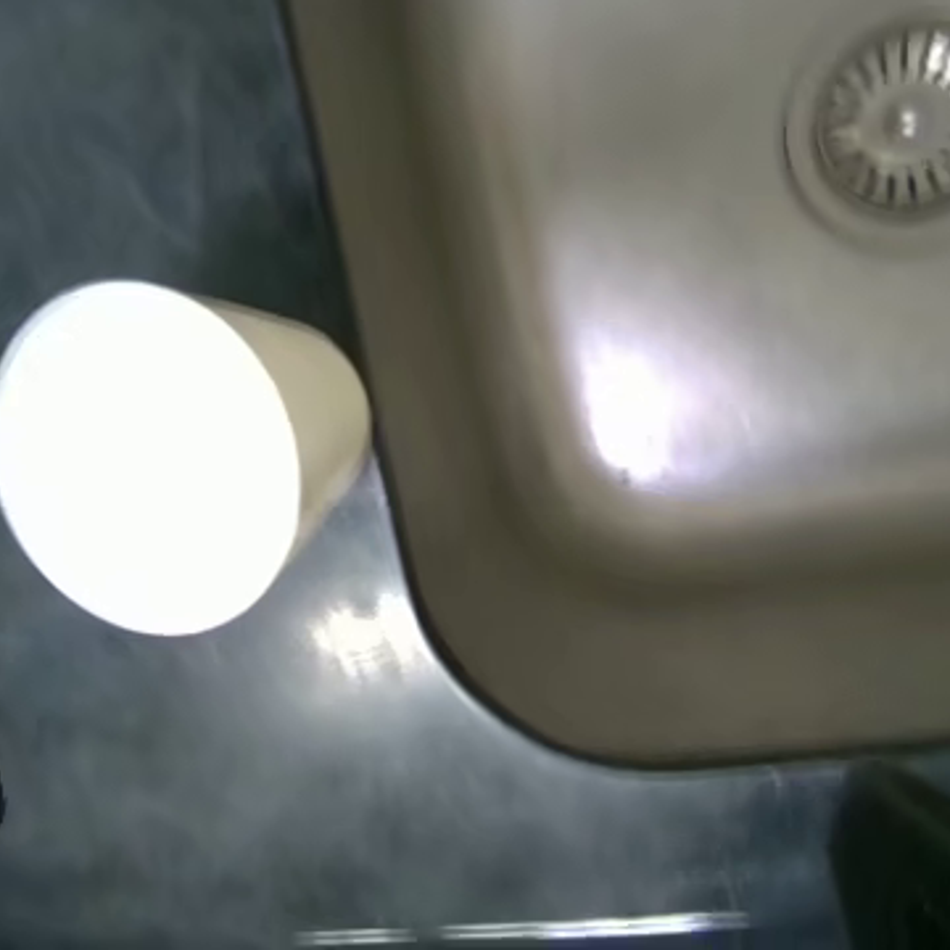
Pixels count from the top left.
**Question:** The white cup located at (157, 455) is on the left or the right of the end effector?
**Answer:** Left

